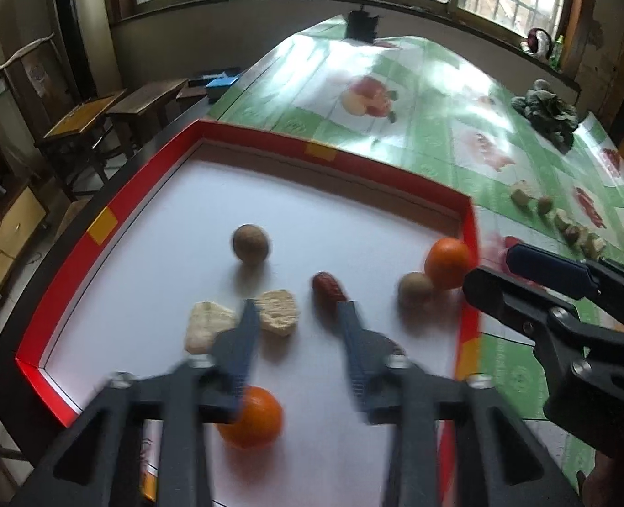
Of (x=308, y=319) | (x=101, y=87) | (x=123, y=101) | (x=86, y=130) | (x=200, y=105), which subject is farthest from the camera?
(x=101, y=87)

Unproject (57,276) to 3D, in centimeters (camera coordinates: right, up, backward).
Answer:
(-17.1, -1.8, -13.2)

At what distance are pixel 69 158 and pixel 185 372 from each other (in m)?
1.639

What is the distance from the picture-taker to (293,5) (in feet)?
3.041

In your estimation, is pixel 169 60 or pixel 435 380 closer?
pixel 435 380

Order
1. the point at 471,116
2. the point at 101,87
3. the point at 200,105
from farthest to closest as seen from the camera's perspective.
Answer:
the point at 101,87
the point at 471,116
the point at 200,105

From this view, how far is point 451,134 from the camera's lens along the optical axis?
0.319m

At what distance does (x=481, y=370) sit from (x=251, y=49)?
155.0 cm

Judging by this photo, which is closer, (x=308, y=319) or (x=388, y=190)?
(x=308, y=319)

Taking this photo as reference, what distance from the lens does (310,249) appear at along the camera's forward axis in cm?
19.3

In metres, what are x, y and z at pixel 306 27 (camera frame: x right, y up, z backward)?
(-0.012, 1.058, -1.011)

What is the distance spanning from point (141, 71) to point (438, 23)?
1706 mm

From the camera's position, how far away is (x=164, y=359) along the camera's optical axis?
0.142 meters

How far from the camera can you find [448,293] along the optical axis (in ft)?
0.601

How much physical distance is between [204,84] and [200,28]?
46.6 centimetres

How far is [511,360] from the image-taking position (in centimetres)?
15.6

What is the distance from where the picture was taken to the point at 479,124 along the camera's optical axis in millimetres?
354

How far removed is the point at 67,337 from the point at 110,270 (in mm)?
62

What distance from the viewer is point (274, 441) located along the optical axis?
0.124 meters

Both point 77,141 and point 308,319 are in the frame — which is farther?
point 77,141

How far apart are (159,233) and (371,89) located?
312 mm

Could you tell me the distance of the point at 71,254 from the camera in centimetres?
14.2

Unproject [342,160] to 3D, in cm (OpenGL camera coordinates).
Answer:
(2.6, 7.7, -22.4)
